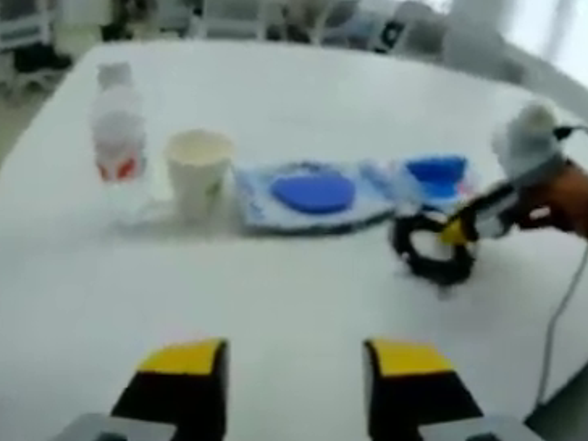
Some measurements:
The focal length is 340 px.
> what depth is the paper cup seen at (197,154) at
33.9 centimetres
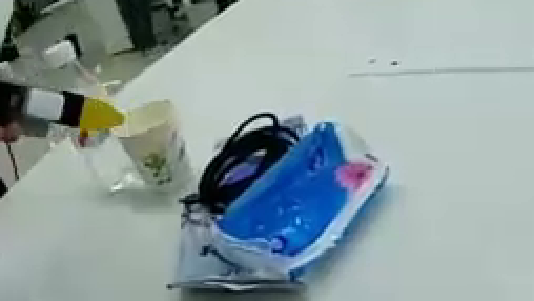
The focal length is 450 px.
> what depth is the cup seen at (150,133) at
41.2 centimetres
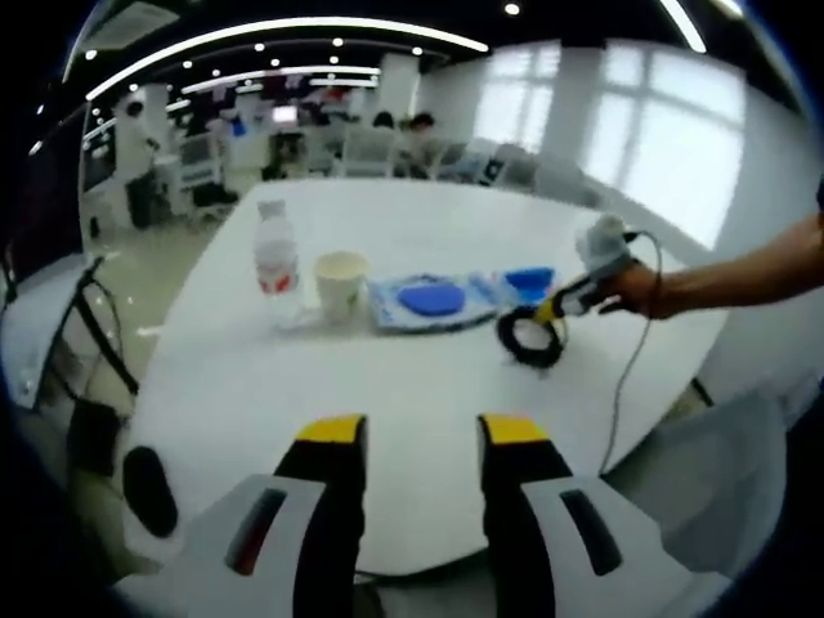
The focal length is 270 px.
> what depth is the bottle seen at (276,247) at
27.0 centimetres
